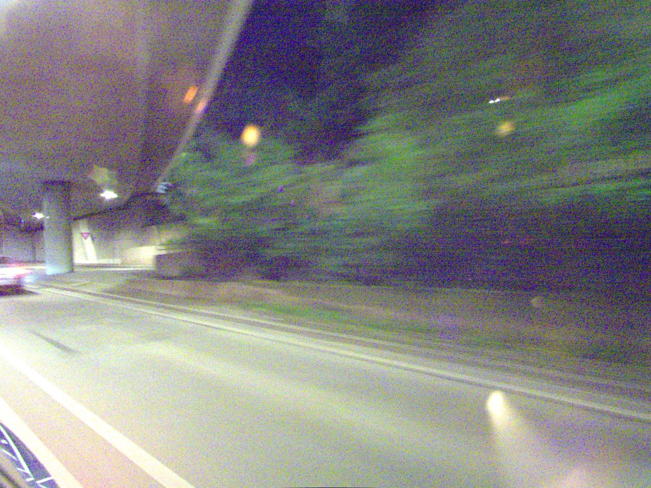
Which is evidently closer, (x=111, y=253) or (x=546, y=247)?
(x=546, y=247)

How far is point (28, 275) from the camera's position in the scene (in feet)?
44.0

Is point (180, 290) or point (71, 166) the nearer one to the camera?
point (180, 290)

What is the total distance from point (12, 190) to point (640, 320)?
1159 inches

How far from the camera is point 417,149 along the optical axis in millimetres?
5683

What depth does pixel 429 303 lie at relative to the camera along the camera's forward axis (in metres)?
6.35

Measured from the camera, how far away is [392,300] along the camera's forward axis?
684 cm

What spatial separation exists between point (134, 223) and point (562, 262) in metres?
37.1

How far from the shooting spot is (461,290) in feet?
21.9

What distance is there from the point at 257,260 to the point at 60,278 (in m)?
15.4

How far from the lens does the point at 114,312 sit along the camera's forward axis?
404 inches

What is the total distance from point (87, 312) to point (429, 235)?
29.2ft

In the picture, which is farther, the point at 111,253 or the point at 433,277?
the point at 111,253

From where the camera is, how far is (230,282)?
11.2m

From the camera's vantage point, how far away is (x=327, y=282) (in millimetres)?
9430

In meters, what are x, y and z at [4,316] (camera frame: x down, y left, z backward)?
(1.72, 7.84, -10.08)

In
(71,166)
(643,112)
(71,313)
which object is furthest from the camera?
(71,166)

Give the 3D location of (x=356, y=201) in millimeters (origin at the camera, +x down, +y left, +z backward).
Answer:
(-720, -548, -7141)

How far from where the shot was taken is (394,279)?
7.91 metres

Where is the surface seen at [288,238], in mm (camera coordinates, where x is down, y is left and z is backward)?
(-142, 889, -9770)

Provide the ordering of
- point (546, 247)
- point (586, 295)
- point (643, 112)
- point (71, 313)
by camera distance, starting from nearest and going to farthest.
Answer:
point (643, 112) → point (586, 295) → point (546, 247) → point (71, 313)

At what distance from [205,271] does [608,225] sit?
11985mm

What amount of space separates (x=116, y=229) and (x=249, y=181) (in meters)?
33.1
